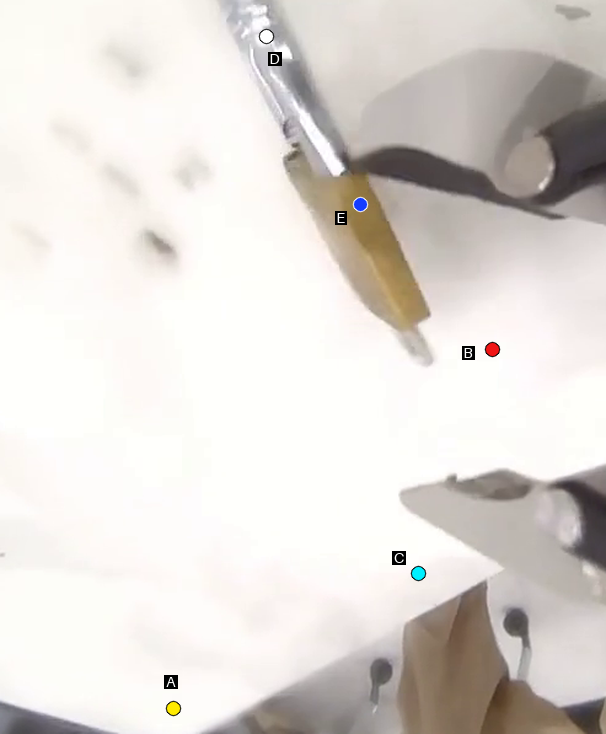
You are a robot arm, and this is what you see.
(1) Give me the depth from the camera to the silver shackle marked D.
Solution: 13.1 centimetres
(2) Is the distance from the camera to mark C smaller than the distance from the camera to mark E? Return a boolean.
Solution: false
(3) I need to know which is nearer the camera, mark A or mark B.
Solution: mark B
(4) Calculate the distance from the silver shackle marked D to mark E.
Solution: 4.3 centimetres
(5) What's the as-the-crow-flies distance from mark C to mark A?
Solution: 21.8 centimetres
